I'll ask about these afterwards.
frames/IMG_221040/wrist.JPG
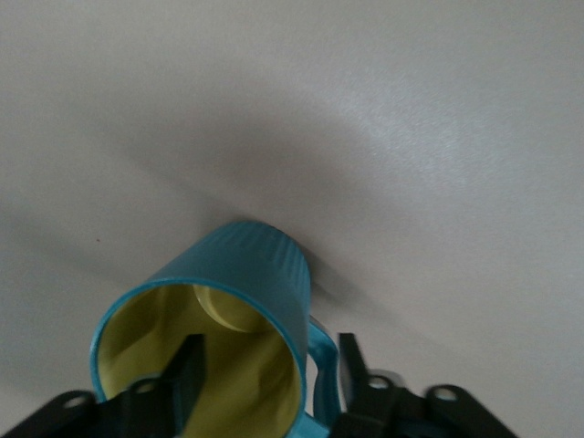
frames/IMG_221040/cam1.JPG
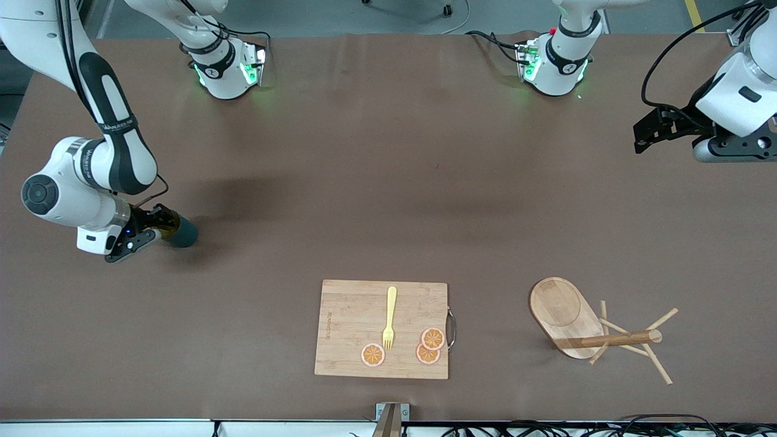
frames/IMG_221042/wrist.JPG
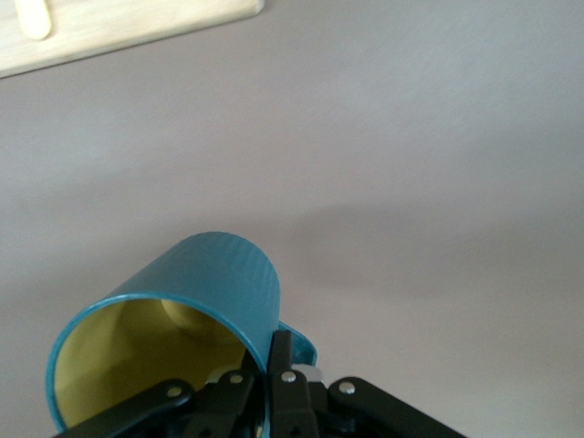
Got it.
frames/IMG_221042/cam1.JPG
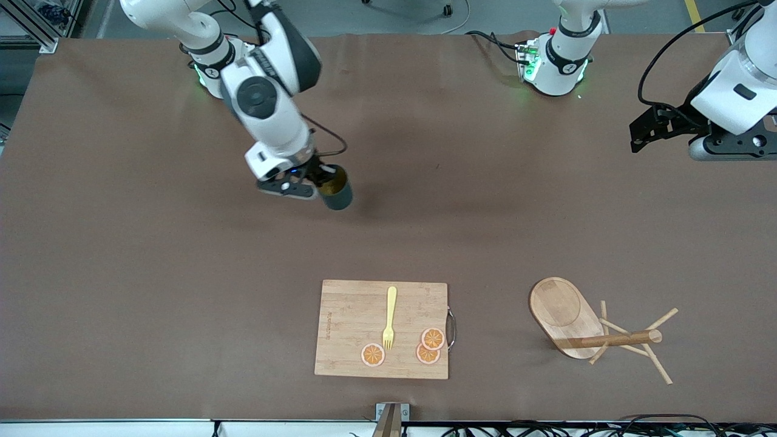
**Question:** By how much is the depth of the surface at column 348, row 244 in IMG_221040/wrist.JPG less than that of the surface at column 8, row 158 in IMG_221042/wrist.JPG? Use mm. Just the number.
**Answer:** 126

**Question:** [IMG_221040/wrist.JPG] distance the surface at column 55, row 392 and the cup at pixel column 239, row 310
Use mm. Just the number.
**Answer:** 155

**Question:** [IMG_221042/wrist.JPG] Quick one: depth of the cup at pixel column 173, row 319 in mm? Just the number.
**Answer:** 219

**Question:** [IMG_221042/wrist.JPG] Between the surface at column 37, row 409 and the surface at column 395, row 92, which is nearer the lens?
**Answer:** surface at column 395, row 92

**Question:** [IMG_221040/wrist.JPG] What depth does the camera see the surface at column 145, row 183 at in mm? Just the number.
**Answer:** 205

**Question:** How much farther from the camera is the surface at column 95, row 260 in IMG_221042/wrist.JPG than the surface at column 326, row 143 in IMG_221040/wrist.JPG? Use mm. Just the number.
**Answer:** 151

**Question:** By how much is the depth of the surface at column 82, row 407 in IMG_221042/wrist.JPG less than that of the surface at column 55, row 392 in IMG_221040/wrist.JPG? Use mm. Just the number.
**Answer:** 103

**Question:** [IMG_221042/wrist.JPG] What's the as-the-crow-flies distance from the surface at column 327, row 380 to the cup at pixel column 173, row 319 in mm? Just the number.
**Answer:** 194

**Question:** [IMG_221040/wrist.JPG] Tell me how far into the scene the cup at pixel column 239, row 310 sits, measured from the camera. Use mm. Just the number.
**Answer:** 214

